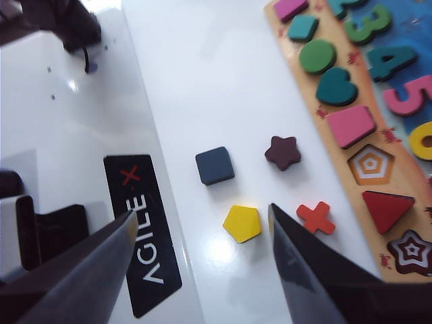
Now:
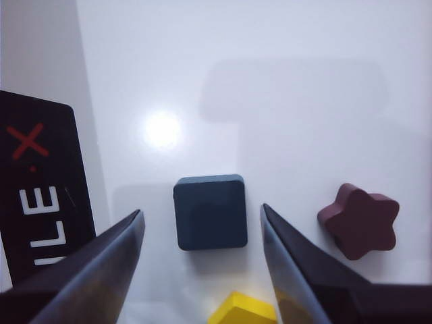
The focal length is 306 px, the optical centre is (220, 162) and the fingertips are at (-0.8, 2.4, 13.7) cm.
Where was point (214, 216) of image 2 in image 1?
[215, 163]
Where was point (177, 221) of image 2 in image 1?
[199, 170]
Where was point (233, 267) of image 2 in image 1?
[231, 193]
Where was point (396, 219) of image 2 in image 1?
[296, 145]
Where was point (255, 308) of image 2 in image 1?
[244, 207]
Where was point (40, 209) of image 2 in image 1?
[136, 208]
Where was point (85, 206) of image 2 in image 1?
[158, 201]
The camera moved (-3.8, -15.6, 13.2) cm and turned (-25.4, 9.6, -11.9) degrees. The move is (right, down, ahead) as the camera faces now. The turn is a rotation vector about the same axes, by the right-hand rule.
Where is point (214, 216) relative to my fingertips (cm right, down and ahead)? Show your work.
Same point in image 1: (215, 163)
Lens distortion: small
With the camera's turn undone = (215, 163) rotated by (25.4, -9.6, 11.9) degrees = (175, 10)
Disparity in y = 10 - 216 = -206 px
Pixels from centre = 10 - 162 = -152 px
Depth = (focal length × move down - pixels from centre × move ahead) / disparity = (306 × (-15.6) - (-152) × 13.2) / (-206) = (-4773.6 - (-2006.4)) / (-206) = -2767.2 / (-206) = 13.4 cm
Right of the camera = (x - centre x) × depth / focal length = (214 - 220) × 13.4 / 306 = -0.3 cm
Down from the camera = (y - centre y) × depth / focal length = (216 - 162) × 13.4 / 306 = 2.4 cm
Offset = (right, down, depth) - fingertips = (-0.3, 2.4, 13.4) - (-0.8, 2.4, 13.7) = (0.5, 0.0, -0.3) cm
Between the fingers? yes
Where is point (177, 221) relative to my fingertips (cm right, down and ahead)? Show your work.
Same point in image 1: (199, 170)
Lens distortion: small
With the camera's turn undone = (199, 170) rotated by (25.4, -9.6, 11.9) degrees = (155, 14)
Disparity in y = 14 - 221 = -207 px
Pixels from centre = 14 - 162 = -148 px
Depth = (focal length × move down - pixels from centre × move ahead) / disparity = (306 × (-15.6) - (-148) × 13.2) / (-207) = (-4773.6 - (-1953.6)) / (-207) = -2820 / (-207) = 13.6 cm
Right of the camera = (x - centre x) × depth / focal length = (177 - 220) × 13.6 / 306 = -1.9 cm
Down from the camera = (y - centre y) × depth / focal length = (221 - 162) × 13.6 / 306 = 2.6 cm
Offset = (right, down, depth) - fingertips = (-1.9, 2.6, 13.6) - (-0.8, 2.4, 13.7) = (-1.1, 0.2, -0.1) cm
Between the fingers? yes
